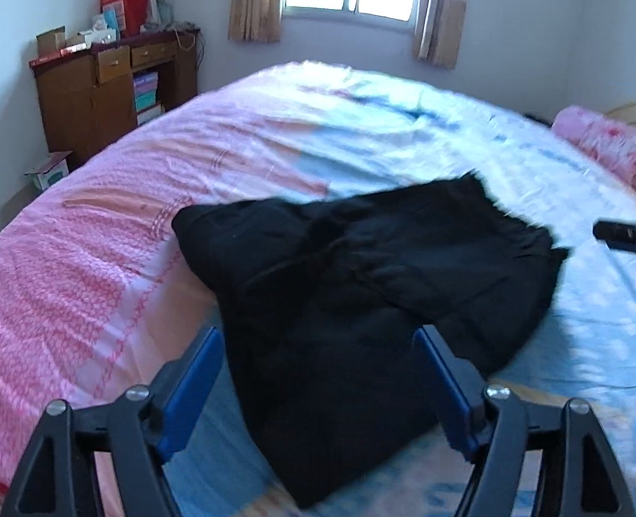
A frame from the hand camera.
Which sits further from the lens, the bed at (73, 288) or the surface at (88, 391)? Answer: The bed at (73, 288)
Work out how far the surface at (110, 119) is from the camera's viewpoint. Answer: Roughly 117.5 cm
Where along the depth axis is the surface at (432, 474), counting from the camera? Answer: Roughly 12.9 cm
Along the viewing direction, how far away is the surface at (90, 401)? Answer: Roughly 12.5 cm
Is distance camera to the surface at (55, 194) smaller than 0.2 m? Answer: No
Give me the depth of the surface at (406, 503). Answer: Roughly 11.7 cm
